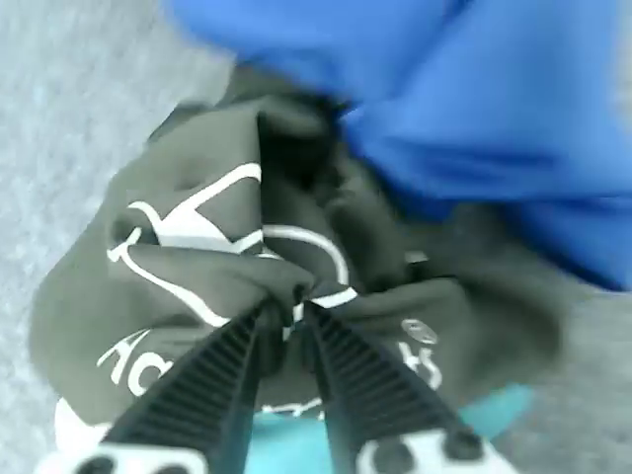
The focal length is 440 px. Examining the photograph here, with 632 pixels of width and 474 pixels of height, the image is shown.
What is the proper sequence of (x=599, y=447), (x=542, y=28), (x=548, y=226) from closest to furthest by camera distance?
1. (x=542, y=28)
2. (x=548, y=226)
3. (x=599, y=447)

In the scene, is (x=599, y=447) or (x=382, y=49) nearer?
(x=382, y=49)

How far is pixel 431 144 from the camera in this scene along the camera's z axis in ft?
0.585

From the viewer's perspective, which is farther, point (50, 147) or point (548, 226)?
point (50, 147)

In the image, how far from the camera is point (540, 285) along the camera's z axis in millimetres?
233

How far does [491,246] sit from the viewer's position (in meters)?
0.234

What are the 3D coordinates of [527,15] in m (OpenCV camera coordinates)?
(0.079, -0.083, 0.166)

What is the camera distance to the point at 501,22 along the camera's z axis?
168 millimetres

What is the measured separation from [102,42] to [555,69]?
0.712 ft

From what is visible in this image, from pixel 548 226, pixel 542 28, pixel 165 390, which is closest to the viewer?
pixel 165 390

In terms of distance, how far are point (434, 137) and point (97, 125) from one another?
174 millimetres

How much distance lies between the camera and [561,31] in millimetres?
168

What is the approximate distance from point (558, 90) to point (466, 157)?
0.132 feet

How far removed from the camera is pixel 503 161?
0.180 meters

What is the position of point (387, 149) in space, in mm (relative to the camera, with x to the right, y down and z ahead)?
(31, -38, 190)

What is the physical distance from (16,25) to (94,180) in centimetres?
9.3

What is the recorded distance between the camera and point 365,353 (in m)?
0.108

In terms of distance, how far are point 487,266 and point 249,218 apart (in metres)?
0.147

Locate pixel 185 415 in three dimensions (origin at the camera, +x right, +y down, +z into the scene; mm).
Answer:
(-25, 34, 87)

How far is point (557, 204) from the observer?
201 millimetres

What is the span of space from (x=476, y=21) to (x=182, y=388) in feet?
0.535

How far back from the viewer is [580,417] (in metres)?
0.233

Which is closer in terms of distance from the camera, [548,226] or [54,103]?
[548,226]
